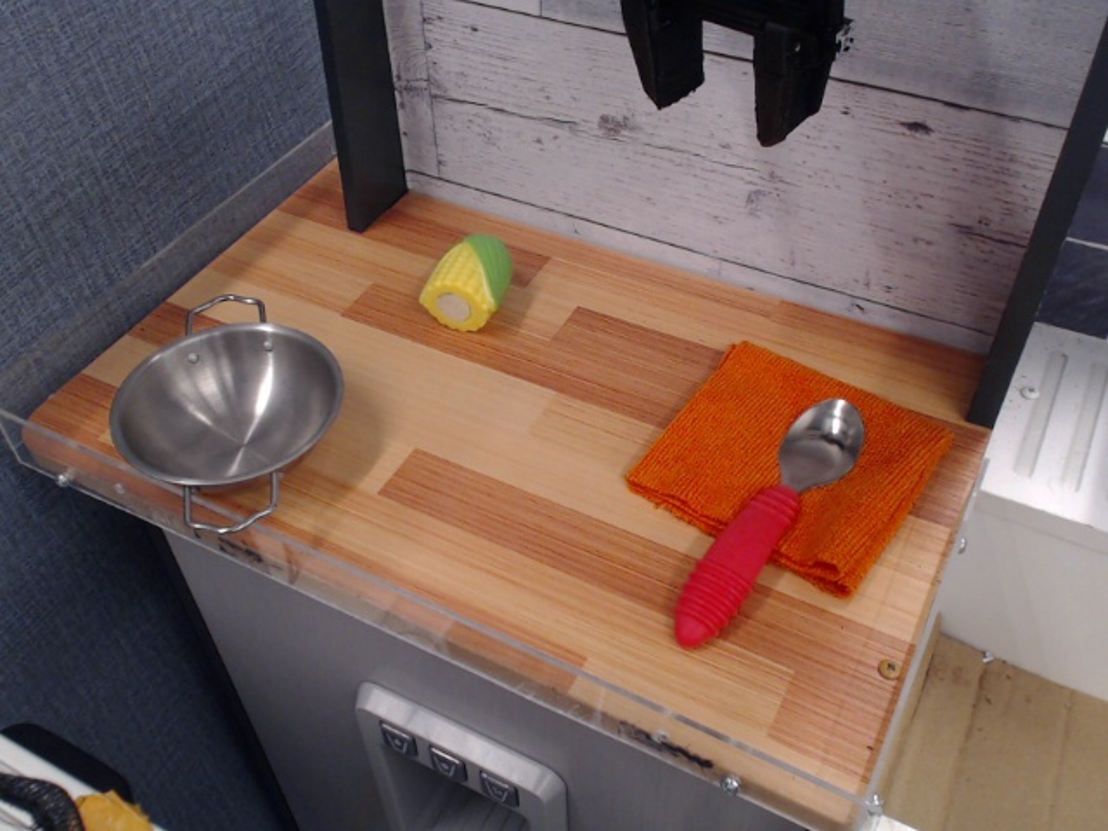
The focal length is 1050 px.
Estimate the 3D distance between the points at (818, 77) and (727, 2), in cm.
4.2
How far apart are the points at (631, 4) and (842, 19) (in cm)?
8.1
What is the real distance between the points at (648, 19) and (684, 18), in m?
0.013
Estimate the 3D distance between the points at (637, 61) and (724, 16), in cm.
4.5
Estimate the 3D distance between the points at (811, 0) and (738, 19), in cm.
3.1
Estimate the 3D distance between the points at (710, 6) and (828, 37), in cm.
5.0
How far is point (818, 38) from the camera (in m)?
0.353
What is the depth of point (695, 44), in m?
0.419
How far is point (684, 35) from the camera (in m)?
0.412
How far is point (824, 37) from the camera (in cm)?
35.0
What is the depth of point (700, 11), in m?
0.382
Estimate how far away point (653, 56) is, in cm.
40.4
